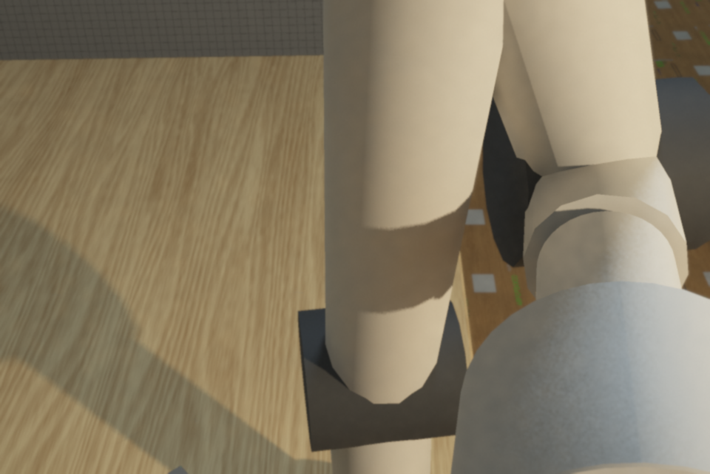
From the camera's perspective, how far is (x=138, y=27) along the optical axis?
108.1cm

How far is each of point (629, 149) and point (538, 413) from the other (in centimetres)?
14.4

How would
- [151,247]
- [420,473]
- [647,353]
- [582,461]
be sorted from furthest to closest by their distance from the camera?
[151,247], [420,473], [647,353], [582,461]

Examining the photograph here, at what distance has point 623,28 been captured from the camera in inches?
10.23

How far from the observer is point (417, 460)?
0.460 meters

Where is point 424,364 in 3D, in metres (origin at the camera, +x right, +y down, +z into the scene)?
(0.029, 0.053, 0.399)

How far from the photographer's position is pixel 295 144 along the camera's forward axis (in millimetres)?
937

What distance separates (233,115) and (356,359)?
0.637 meters

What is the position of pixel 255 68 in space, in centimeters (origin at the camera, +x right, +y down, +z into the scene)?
(-11.2, -19.0, 107.5)

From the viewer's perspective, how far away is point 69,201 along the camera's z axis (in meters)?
0.864

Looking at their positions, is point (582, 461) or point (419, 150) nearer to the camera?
point (582, 461)

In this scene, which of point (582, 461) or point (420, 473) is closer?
point (582, 461)

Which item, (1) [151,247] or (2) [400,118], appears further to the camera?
(1) [151,247]

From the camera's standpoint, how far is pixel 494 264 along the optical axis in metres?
1.932

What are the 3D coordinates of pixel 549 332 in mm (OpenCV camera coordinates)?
(43, 21, 210)

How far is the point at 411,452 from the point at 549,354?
0.853 ft

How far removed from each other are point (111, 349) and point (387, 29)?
1.708 ft

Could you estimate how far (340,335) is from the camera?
384 mm

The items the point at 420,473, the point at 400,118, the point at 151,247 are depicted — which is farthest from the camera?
the point at 151,247

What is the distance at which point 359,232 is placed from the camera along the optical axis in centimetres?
31.3

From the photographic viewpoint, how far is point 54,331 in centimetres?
72.0

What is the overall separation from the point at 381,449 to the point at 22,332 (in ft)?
1.254
